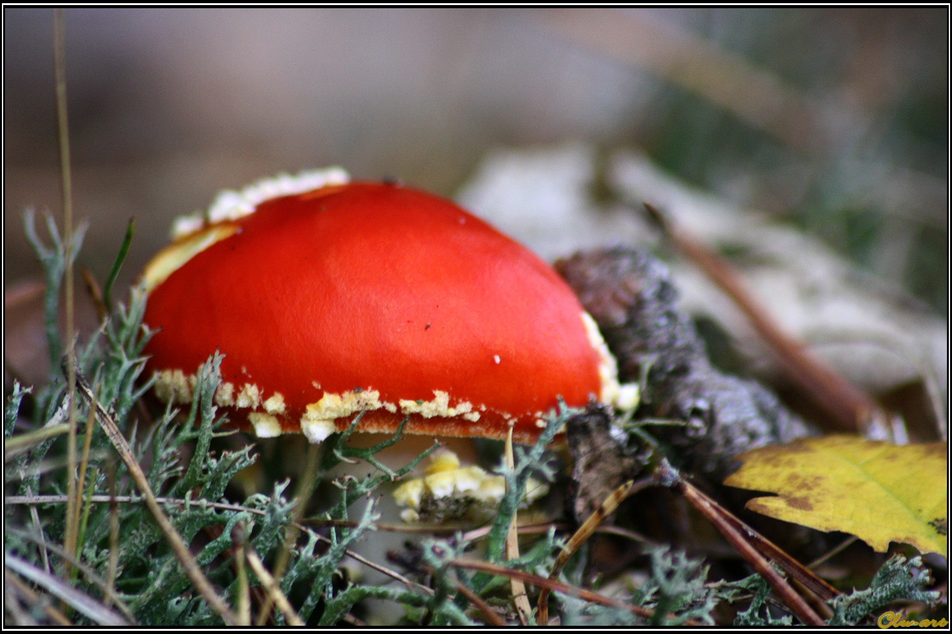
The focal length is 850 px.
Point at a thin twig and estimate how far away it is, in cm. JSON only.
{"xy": [156, 508], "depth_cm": 9.2}
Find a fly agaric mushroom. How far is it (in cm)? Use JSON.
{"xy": [369, 316], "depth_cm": 10.0}
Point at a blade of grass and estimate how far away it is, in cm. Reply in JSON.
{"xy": [68, 247], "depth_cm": 10.9}
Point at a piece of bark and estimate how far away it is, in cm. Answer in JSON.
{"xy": [674, 361], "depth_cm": 12.9}
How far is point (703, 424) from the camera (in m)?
0.12
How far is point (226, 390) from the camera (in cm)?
10.1
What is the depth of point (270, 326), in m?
0.10
